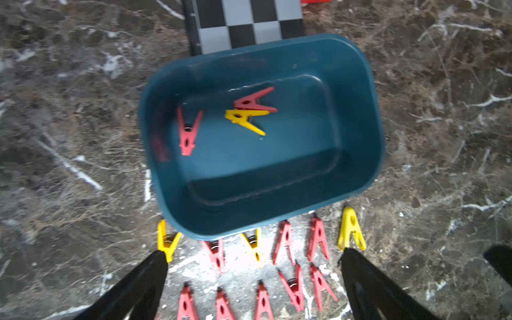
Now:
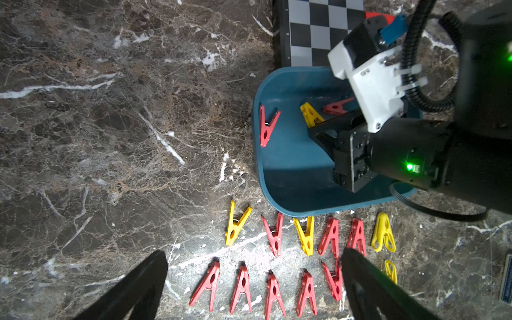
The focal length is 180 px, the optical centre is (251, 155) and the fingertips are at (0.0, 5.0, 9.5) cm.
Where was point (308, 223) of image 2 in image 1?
[256, 232]
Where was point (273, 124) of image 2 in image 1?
[196, 127]
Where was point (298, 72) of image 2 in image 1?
[190, 65]
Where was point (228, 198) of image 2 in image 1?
[158, 218]
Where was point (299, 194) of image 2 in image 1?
[240, 203]
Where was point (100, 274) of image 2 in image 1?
[31, 315]
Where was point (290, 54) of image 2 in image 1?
[200, 40]
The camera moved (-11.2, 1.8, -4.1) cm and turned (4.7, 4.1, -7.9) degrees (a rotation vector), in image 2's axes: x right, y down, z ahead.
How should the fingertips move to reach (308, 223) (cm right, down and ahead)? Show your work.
Match in image 1: (256, 232)
Lens distortion: small
Corrected for the turn = (256, 232) rotated by (-4.7, -4.1, 7.9) degrees = (231, 249)
Disparity in x = 231 - 308 = -77 px
Pixels from centre = 231 - 251 = -20 px
Depth = (focal length * move right - pixels from centre * move ahead) / disparity = (180 * (-11.2) - (-20) * (-4.1)) / (-77) = (-2016 - 82) / (-77) = -2098 / (-77) = 27.2 cm
Right of the camera ≈ 8.7 cm
Down from the camera ≈ 9.7 cm
From the fingertips = (right, down, depth) - fingertips = (8.7, 9.7, 27.2) - (0.0, 5.0, 9.5) = (8.7, 4.7, 17.7) cm
Is that point where the fingertips would close? no
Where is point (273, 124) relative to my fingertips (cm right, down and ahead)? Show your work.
Match in image 1: (196, 127)
Lens distortion: small
Corrected for the turn = (196, 127) rotated by (-4.7, -4.1, 7.9) degrees = (186, 133)
Disparity in x = 186 - 273 = -87 px
Pixels from centre = 186 - 251 = -65 px
Depth = (focal length * move right - pixels from centre * move ahead) / disparity = (180 * (-11.2) - (-65) * (-4.1)) / (-87) = (-2016 - 266.5) / (-87) = -2282.5 / (-87) = 26.2 cm
Right of the camera ≈ 3.2 cm
Down from the camera ≈ -4.2 cm
From the fingertips = (right, down, depth) - fingertips = (3.2, -4.2, 26.2) - (0.0, 5.0, 9.5) = (3.2, -9.2, 16.7) cm
Is that point where the fingertips would close? no
